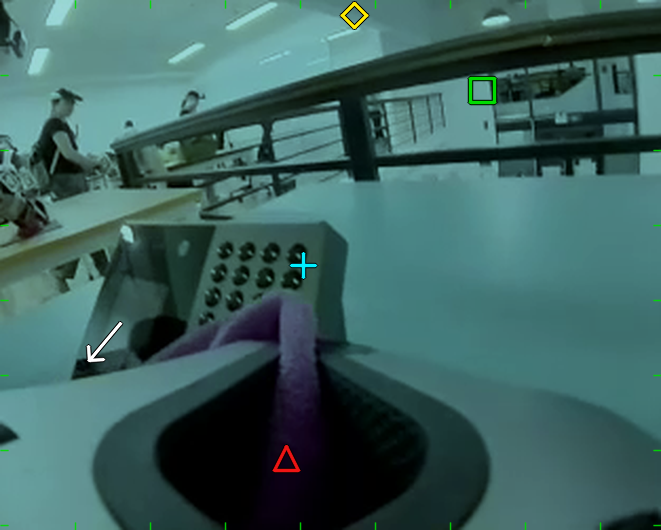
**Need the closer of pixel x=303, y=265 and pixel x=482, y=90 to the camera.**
Of pixel x=482, y=90 and pixel x=303, y=265, the one nearer the lens is pixel x=303, y=265.

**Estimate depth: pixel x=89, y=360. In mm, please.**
In this image, the depth of pixel x=89, y=360 is roughly 178 millimeters.

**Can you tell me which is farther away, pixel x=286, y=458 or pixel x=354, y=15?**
Between pixel x=286, y=458 and pixel x=354, y=15, the greater distance from the camera belongs to pixel x=354, y=15.

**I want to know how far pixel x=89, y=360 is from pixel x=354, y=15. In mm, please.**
distance from pixel x=89, y=360 to pixel x=354, y=15 is roughly 4214 millimeters

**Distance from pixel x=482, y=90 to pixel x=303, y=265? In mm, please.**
As the crow flies, pixel x=303, y=265 to pixel x=482, y=90 is 7128 millimeters.

